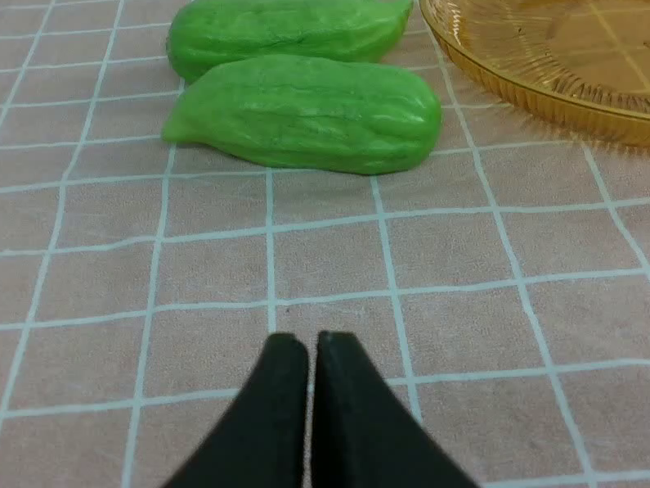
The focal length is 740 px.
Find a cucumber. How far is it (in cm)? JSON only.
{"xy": [299, 112], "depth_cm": 31.6}
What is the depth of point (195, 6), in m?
0.39
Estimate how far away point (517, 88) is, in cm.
33.3
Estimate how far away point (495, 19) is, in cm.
42.0
